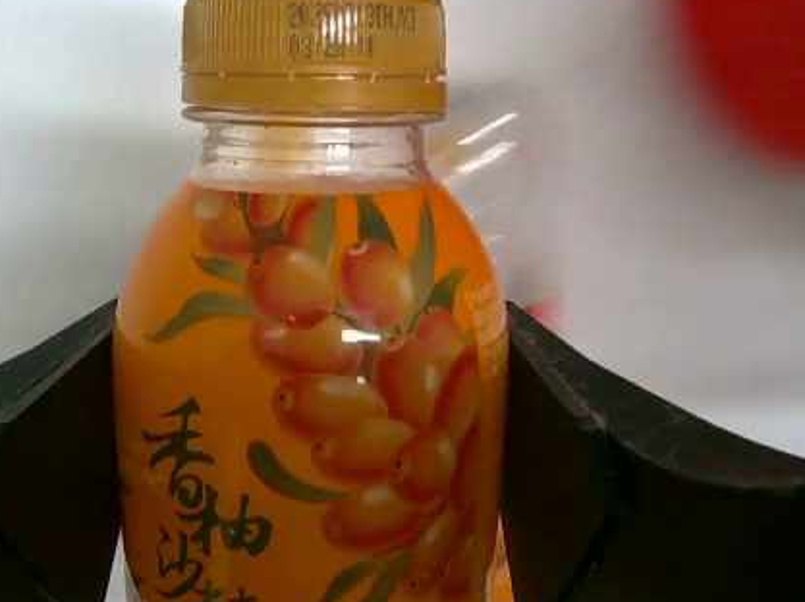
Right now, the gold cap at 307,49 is 64 mm from the gripper tips.
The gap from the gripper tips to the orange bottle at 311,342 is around 57 mm.
